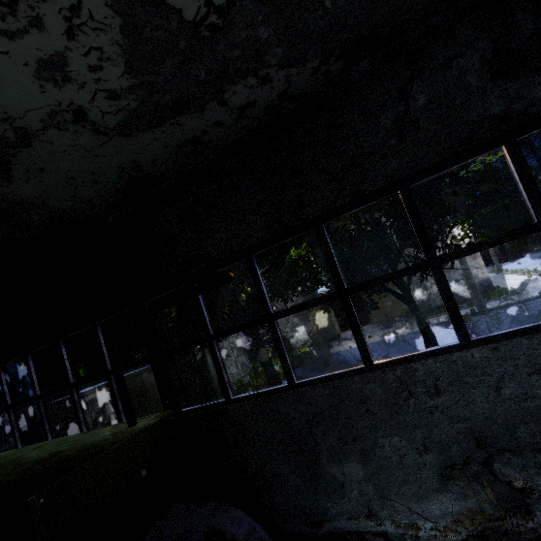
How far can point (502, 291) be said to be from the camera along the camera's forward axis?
2134cm

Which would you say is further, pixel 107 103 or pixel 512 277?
pixel 512 277

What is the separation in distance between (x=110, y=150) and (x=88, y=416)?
42.9 feet

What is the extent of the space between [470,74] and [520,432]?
15.1ft

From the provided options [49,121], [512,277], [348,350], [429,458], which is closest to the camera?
[49,121]

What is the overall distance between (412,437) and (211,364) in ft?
62.1

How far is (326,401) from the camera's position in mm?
4778

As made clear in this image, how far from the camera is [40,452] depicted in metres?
5.05

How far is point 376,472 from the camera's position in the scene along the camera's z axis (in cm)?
448

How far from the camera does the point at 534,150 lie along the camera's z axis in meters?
8.68

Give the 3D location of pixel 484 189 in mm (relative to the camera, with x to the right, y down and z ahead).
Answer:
(5949, -2234, 8600)

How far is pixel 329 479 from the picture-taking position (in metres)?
4.76

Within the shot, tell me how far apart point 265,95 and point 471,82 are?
273 centimetres

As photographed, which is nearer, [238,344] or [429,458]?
[429,458]

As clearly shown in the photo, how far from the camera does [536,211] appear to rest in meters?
3.79

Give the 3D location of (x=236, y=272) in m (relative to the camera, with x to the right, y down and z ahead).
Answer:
(-1.13, 0.10, 10.29)

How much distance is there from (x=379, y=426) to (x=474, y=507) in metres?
1.49

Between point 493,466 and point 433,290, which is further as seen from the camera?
point 433,290

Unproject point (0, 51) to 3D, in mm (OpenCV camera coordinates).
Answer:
(-2430, -1963, 2895)

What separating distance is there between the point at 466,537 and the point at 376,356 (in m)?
13.0

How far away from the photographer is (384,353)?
16678 mm

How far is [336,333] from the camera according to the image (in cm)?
2693

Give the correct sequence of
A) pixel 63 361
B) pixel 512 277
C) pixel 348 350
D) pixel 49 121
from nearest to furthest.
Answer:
1. pixel 49 121
2. pixel 63 361
3. pixel 348 350
4. pixel 512 277
